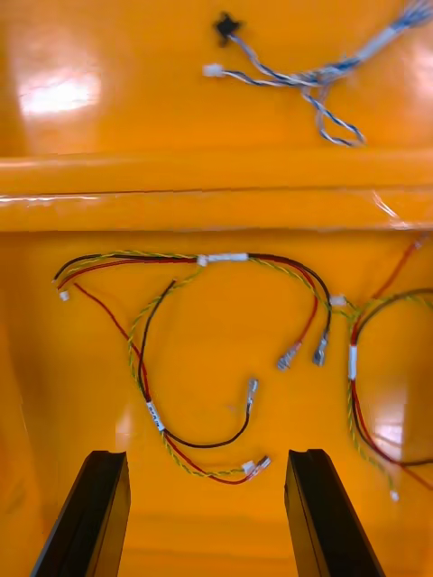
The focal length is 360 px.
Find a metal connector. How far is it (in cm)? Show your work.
Position in the image: (286, 359)
Edge pixels: (278, 368), (299, 347)
Size in pixels = √((299 − 278)² + (368 − 347)²) = 30 px
True size ≈ 1.9 cm
Depth = focal length × true size ÷ size in pixels = 360 × 1.9 ÷ 30 = 22.8 cm
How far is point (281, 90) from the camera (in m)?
0.185
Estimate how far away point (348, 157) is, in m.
0.135
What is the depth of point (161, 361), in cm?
23.8
